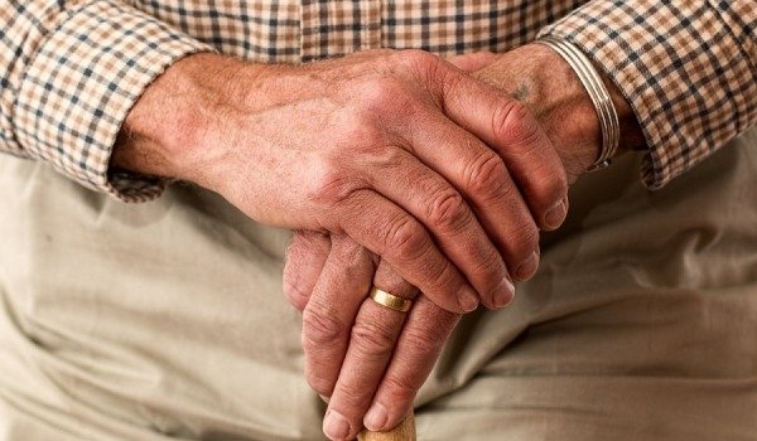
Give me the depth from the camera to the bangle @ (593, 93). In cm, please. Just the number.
82.3
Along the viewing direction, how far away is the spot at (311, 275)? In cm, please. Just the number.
83.1
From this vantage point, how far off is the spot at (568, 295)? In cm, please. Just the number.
89.5
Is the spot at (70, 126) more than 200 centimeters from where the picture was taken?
no
